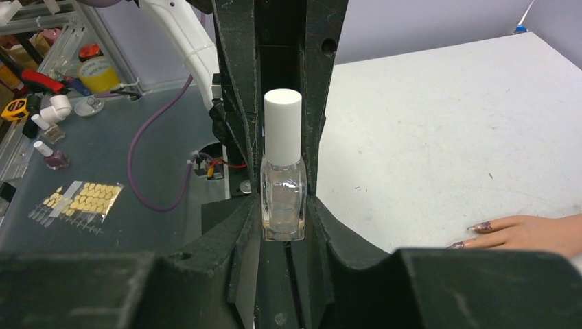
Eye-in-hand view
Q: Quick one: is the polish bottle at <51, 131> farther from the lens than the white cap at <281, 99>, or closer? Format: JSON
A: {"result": "farther"}
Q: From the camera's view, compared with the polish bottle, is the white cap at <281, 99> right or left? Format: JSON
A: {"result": "right"}
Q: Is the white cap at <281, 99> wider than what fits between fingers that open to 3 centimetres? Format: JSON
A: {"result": false}
